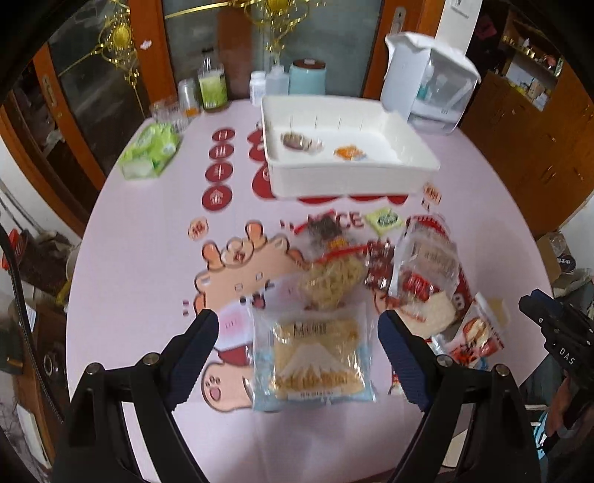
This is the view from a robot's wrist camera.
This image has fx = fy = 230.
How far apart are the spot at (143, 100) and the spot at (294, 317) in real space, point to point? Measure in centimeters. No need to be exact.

Approx. 79 cm.

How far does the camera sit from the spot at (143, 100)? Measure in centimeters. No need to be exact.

Approx. 50 cm.

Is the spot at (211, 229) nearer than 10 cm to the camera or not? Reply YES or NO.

NO.

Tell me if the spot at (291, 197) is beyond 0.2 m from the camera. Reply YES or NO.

YES.

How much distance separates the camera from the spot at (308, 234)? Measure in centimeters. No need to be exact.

Approx. 35 cm.

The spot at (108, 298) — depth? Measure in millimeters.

Approx. 274 mm.

